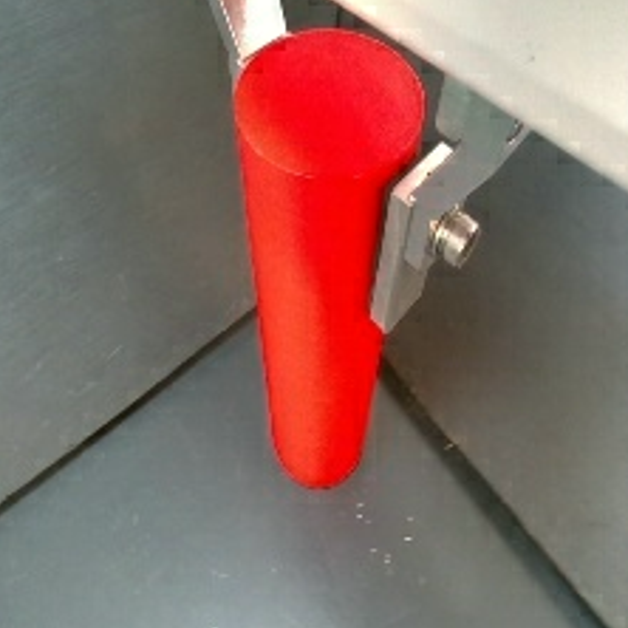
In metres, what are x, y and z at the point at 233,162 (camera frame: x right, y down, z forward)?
(-0.048, -0.067, 0.261)

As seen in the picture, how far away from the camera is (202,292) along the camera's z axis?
256mm

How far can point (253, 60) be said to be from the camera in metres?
0.13

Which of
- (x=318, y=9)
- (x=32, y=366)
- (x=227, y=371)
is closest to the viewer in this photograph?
(x=32, y=366)

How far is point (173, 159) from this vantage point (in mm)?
246

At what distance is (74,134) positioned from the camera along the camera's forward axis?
223mm

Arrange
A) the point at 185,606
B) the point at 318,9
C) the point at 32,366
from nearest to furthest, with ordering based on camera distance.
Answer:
the point at 185,606 → the point at 32,366 → the point at 318,9

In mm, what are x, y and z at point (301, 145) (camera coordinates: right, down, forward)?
(-3, -31, 110)

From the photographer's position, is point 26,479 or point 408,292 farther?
point 26,479

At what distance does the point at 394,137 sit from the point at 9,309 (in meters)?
0.20

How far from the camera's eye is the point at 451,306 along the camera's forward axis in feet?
0.75

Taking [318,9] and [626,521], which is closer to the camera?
[626,521]

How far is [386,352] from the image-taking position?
24.8 centimetres

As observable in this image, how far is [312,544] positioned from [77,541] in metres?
0.12

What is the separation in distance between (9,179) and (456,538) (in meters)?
0.25

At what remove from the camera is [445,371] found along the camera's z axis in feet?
0.75

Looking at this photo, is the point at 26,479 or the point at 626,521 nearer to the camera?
the point at 626,521

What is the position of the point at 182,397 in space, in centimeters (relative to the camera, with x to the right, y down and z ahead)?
(-7.5, 3.6, 25.1)

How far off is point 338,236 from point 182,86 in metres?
0.17

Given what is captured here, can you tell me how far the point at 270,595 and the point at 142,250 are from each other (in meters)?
0.15

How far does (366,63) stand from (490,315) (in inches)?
5.04

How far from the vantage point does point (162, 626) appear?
195mm

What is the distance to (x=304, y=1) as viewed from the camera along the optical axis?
27.9 centimetres
